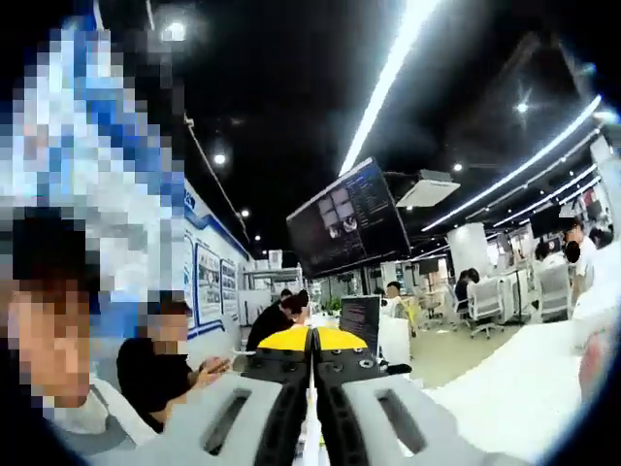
Could you work out the distance between the spot at <384, 205> and the spot at <374, 75>? [metres] Round it. Tell me briefly. -> Looks like 1.6m.
What distance separates the spot at <243, 84> from the camera? [metres] Round it. Tell me briefly. -> About 1.5m from the camera.
how far away is the spot at <384, 205> from the camera in this shot
[metres] Round it. Tell me briefly. -> The spot at <384, 205> sits about 0.6m away.
What depth would a depth sensor at the camera report for the spot at <230, 82>? [metres] Round it. Tell me briefly. -> The spot at <230, 82> sits about 1.4m away.
Quick one: depth of the spot at <197, 200>? [metres] Round it. Tell me briefly. -> Estimated at 2.5m.
How far is the spot at <310, 191> from where the picture was taken? [metres] Round it. Tell me briefly. -> Around 3.4m.
How much distance separates the camera from the spot at <374, 75>? [metres] Round it. Tell me briefly. -> Estimated at 1.4m.
The spot at <206, 327> is how far from the camera? [metres] Round it. Tell me briefly. -> It's about 2.3m away.
